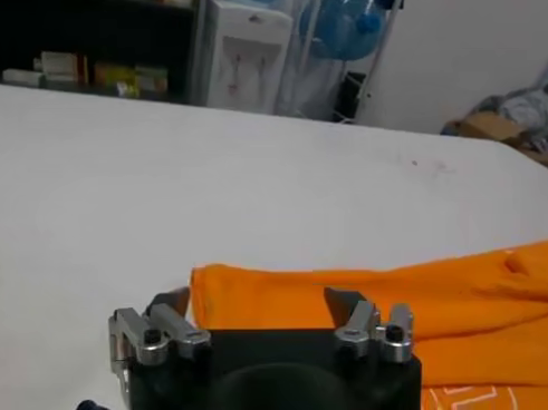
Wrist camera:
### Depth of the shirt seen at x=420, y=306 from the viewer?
326 mm

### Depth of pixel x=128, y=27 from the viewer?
1551 mm

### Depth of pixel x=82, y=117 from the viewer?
504 mm

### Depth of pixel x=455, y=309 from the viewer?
329 mm

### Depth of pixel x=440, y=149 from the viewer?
727 mm

